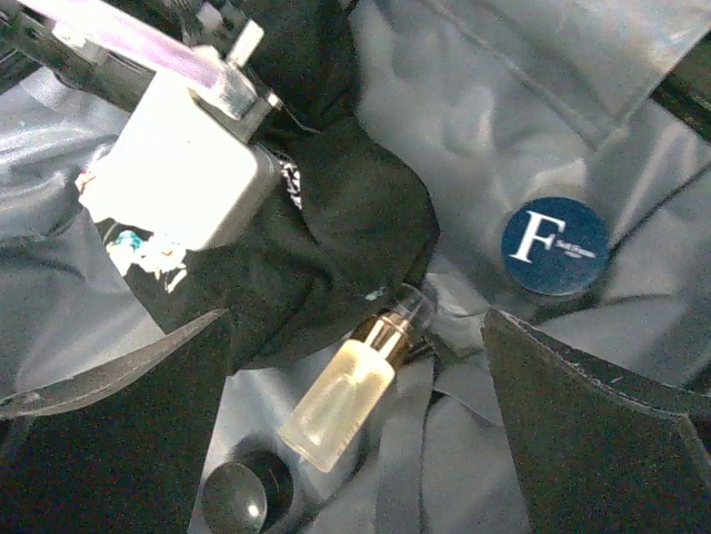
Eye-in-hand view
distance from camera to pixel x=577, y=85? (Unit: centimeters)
25.3
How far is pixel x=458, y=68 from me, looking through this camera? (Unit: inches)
12.7
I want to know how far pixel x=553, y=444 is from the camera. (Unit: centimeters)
9.6
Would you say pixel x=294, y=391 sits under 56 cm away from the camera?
Yes
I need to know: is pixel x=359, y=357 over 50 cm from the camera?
No
